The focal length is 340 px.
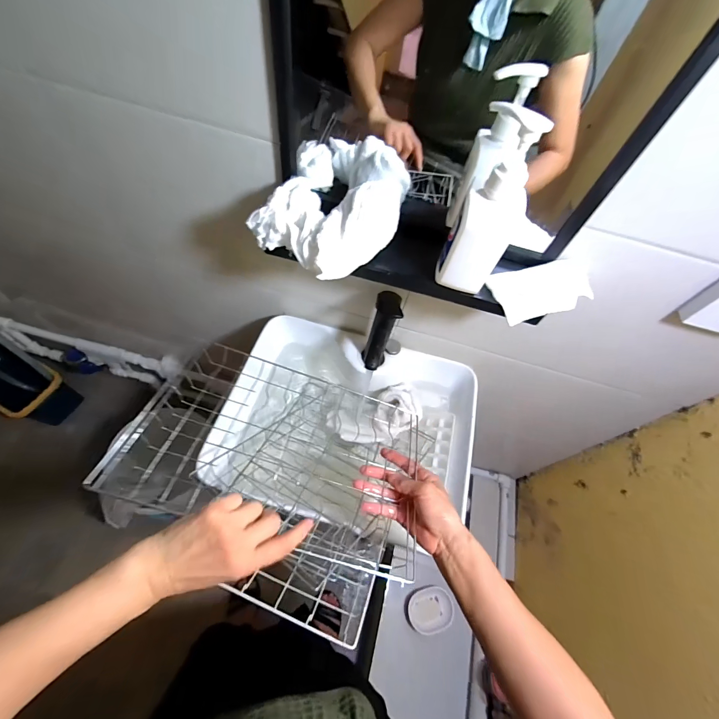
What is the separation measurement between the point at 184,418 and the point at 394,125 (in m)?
0.752

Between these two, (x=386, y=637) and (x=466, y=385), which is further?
(x=386, y=637)

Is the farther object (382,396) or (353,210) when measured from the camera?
(382,396)

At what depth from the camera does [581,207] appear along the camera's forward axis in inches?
16.31

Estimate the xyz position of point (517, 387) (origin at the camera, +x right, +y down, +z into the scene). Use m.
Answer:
(0.549, 0.096, 1.192)

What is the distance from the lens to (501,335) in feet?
3.906

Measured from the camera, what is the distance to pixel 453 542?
41.2 centimetres

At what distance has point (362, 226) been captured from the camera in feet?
1.388

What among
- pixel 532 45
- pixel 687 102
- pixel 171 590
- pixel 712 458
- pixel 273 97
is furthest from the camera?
pixel 532 45

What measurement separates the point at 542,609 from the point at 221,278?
1172 mm

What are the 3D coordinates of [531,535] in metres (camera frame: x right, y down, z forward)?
(0.524, 0.538, 1.045)

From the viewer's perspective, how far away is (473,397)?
2.285 feet

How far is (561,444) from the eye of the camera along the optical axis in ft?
3.542

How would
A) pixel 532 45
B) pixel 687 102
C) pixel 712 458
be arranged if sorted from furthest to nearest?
pixel 532 45 → pixel 712 458 → pixel 687 102

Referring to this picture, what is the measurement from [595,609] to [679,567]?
253 millimetres

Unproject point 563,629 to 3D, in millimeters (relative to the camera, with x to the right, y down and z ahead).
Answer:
(507, 670, 850)

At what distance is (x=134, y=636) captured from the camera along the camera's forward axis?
1.201 meters

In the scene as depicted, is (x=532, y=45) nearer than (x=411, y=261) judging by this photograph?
No

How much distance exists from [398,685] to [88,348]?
135.2 cm

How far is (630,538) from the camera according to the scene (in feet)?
2.395

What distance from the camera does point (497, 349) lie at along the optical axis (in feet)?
3.976

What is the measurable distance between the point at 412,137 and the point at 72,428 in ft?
5.050

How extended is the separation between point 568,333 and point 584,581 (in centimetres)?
65.0
